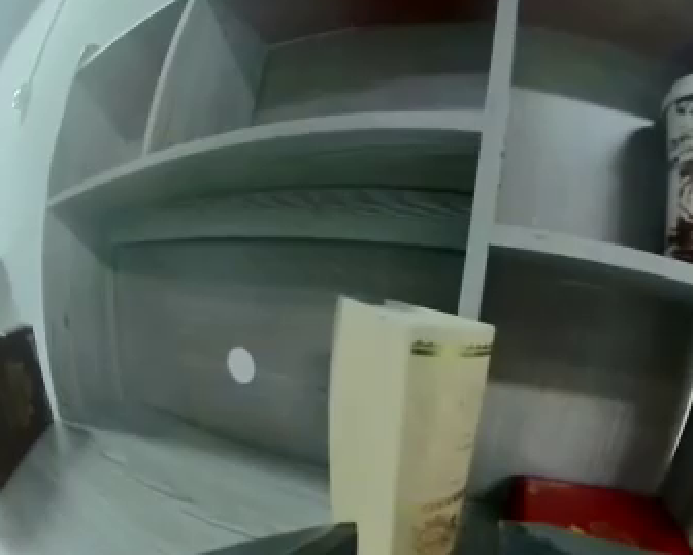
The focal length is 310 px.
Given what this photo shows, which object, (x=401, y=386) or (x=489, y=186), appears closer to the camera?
(x=401, y=386)

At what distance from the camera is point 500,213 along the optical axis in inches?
11.18

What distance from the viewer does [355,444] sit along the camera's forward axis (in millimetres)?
177

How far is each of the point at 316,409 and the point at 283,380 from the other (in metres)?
0.057

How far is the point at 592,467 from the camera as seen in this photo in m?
0.217

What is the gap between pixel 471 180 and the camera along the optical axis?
0.797 feet

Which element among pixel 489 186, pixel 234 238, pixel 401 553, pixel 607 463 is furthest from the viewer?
pixel 234 238

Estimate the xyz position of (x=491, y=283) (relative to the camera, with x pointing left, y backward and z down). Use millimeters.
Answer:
(-140, -287, 1)

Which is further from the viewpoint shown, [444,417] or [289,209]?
[289,209]

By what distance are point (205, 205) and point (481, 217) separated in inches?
14.42

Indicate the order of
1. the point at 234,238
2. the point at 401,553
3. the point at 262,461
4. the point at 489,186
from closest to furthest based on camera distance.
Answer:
1. the point at 401,553
2. the point at 489,186
3. the point at 262,461
4. the point at 234,238

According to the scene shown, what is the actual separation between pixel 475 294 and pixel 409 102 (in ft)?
0.852

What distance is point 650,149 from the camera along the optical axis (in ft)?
0.727

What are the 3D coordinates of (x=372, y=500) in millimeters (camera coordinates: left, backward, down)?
(-8, -140, 119)

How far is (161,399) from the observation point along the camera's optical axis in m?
0.498

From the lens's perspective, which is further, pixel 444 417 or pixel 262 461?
pixel 262 461

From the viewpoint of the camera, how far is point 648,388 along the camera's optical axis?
202 millimetres

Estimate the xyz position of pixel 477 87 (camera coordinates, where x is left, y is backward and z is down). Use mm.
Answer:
(-121, -302, -206)

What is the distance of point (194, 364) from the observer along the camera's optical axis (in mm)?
461

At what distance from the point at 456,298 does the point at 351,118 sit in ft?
0.616

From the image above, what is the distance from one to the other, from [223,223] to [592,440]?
1.650ft

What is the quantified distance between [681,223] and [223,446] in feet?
1.853

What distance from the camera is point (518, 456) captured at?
0.841ft
